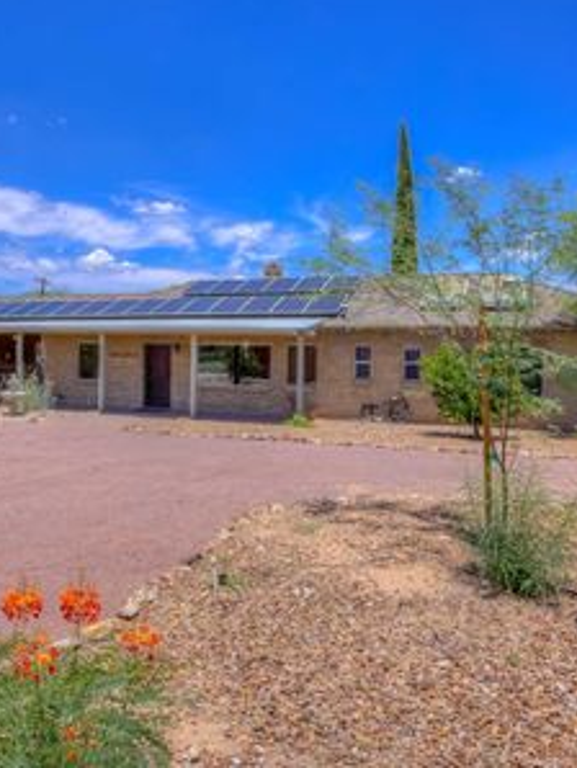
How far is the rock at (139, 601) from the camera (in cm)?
499.2
